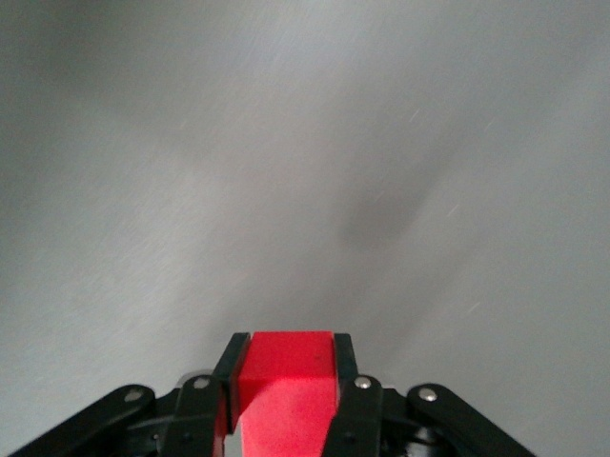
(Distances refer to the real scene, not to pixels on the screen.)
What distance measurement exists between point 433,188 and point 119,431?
8.51 inches

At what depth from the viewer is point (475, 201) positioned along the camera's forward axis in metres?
0.251

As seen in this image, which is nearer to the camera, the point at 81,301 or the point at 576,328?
the point at 81,301

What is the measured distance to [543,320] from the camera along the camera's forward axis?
11.09 inches

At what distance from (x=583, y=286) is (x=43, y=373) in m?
0.409

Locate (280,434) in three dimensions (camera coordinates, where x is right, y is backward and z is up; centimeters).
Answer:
(-1.0, -13.3, -7.4)

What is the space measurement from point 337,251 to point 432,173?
8.2cm

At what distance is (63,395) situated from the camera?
0.911 ft

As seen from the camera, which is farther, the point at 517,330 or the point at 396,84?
the point at 517,330

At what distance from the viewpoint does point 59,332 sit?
0.262 meters

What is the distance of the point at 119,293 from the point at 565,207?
317mm

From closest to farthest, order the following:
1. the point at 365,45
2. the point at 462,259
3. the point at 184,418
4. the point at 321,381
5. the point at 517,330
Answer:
the point at 184,418 → the point at 321,381 → the point at 365,45 → the point at 462,259 → the point at 517,330

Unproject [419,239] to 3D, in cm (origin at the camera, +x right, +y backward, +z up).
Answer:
(7.8, -25.6, -0.7)

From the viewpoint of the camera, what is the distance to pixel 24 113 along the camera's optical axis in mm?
219

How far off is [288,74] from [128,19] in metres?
0.095

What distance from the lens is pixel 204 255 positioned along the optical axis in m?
0.251

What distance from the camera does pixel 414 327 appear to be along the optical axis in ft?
0.908

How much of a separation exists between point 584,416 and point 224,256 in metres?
0.331

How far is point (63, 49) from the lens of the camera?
0.690ft

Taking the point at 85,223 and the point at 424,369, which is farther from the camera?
the point at 424,369

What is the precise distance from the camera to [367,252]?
25.7cm

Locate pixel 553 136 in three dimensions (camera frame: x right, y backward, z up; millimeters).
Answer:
(162, -240, 62)

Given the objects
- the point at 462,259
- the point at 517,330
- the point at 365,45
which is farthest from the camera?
the point at 517,330
